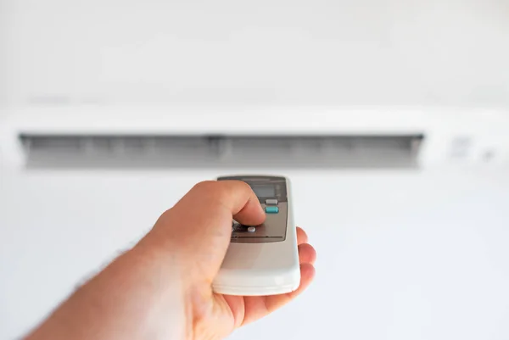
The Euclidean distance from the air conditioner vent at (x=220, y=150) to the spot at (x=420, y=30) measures 1 foot.
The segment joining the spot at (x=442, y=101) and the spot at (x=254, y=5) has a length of 1 foot.
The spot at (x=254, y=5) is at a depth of 4 feet.
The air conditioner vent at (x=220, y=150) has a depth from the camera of 4 feet.
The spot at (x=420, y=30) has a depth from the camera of 4 feet.
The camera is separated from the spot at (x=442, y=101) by 4 feet.
